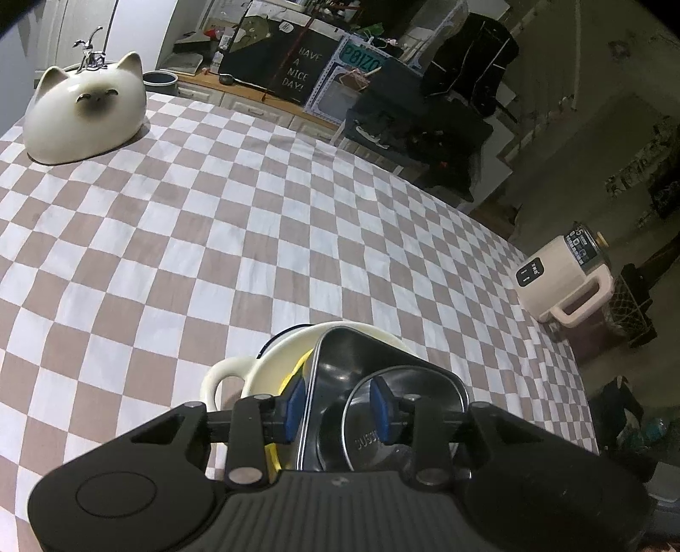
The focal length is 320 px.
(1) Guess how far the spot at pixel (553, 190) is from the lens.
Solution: 212.0 cm
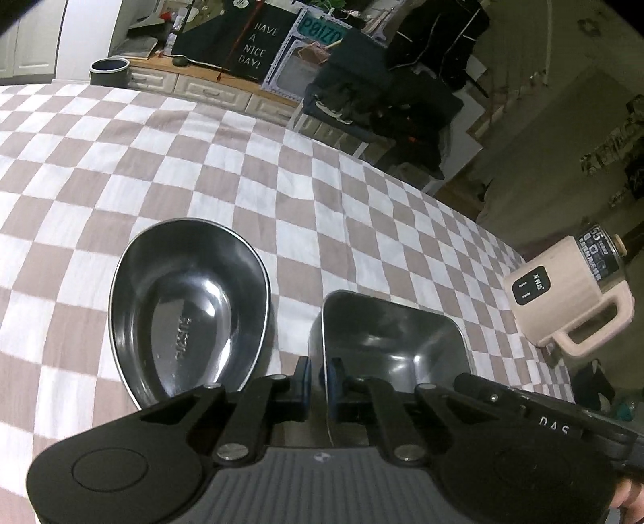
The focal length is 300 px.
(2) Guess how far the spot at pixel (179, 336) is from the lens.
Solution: 15.6 cm
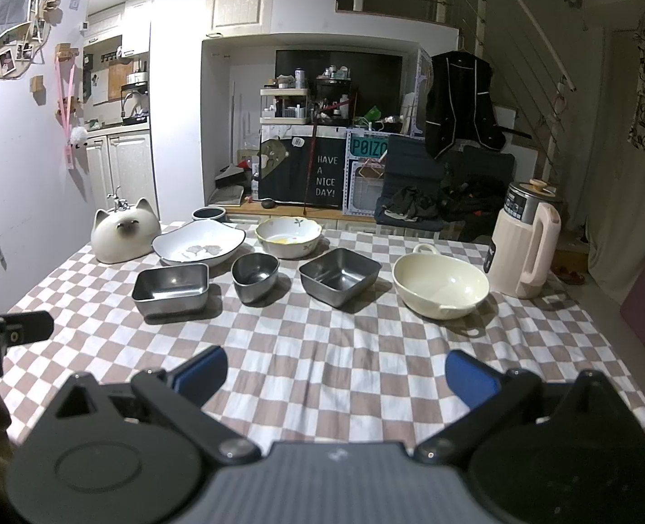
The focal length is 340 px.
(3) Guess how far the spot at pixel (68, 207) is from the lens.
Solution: 106.4 cm
